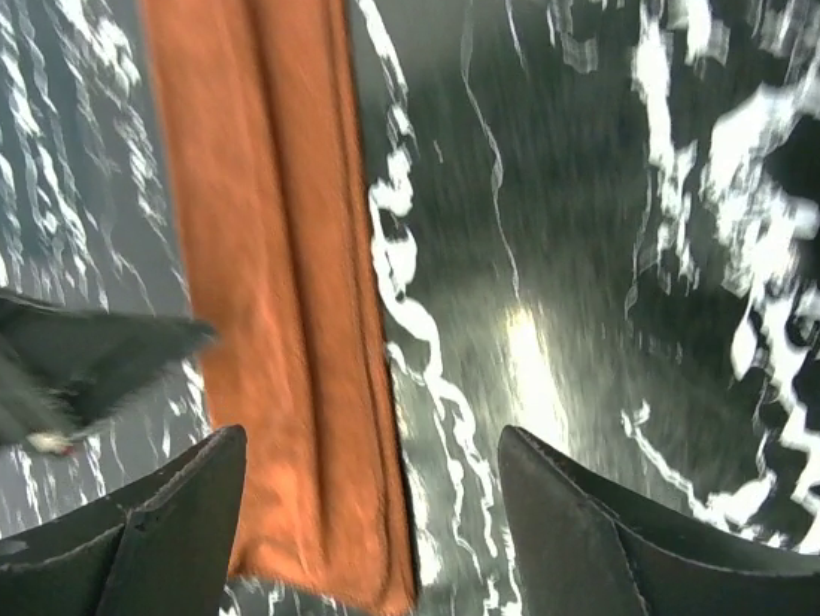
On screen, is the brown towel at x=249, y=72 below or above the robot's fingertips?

In the image, the brown towel at x=249, y=72 is above the robot's fingertips.

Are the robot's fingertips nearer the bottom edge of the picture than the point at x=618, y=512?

No.

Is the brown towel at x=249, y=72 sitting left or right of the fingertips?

Going by the photo, left.

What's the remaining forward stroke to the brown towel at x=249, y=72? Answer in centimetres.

Estimated 21.6 cm.

